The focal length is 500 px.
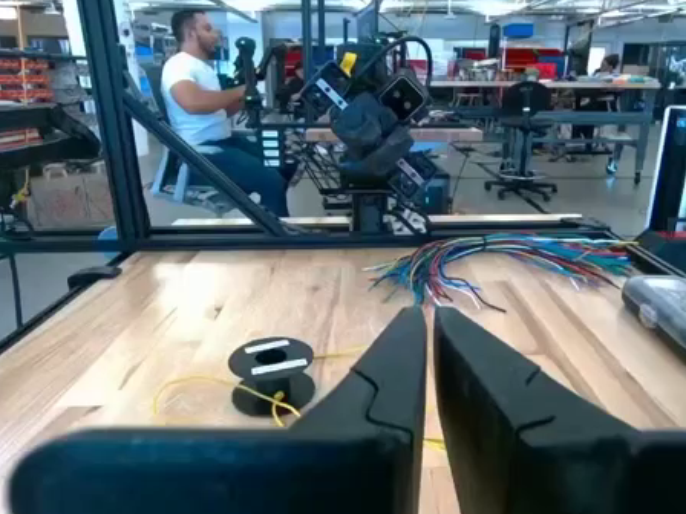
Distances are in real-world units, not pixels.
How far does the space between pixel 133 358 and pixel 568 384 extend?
0.385 metres

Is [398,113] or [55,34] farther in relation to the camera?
[55,34]

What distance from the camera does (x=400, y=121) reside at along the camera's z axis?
597mm

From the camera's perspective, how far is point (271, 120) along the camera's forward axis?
223.9 cm

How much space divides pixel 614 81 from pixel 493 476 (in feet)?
14.460

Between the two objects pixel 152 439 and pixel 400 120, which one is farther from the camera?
pixel 400 120

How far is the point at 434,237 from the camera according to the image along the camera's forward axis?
73.4 centimetres

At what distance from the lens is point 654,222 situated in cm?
206.7

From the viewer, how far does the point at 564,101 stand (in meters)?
3.815

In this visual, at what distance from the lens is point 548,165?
4.594 m

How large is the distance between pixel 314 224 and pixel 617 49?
4.756 metres

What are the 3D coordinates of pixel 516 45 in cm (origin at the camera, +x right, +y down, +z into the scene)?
(154.0, -187.9, 423.5)

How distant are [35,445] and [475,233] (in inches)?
22.98

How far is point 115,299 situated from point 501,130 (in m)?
3.891

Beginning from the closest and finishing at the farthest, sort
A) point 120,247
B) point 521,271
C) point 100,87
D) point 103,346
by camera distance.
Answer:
point 103,346 → point 521,271 → point 100,87 → point 120,247

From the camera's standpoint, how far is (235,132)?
2.316 metres

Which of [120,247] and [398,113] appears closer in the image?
[398,113]

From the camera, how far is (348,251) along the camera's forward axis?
73.0 centimetres

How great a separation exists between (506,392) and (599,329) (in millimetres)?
483

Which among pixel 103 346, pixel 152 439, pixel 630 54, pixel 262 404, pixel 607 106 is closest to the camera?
pixel 152 439

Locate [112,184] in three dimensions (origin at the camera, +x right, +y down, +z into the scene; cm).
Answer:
(-32.9, -10.5, 73.8)

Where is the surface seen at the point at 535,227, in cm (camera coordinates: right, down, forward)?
(30.7, -4.8, 77.0)

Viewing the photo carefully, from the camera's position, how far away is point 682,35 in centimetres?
420.9
